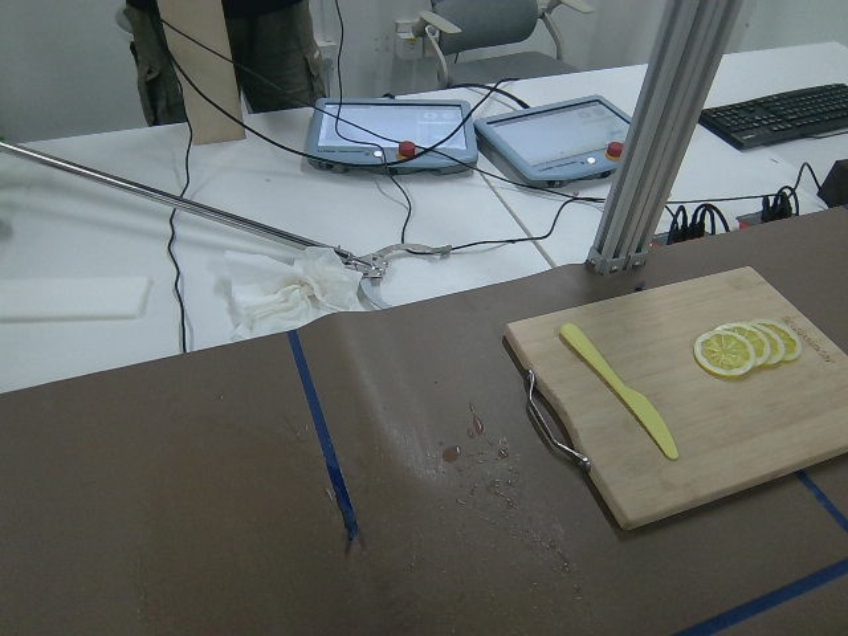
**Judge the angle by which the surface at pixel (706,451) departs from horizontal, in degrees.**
1

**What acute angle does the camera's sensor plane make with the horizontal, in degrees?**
44

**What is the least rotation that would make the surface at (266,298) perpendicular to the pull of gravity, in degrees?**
10

